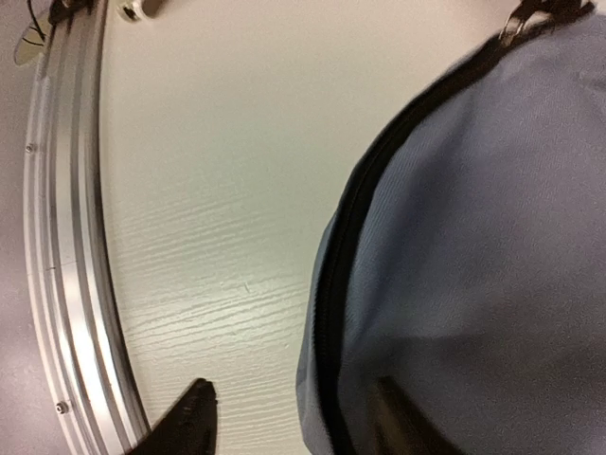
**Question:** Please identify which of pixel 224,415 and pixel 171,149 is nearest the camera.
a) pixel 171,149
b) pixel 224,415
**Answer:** b

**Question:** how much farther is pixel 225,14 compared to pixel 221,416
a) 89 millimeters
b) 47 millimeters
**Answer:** b

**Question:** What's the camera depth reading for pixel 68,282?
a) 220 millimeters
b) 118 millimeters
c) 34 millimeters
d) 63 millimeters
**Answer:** a

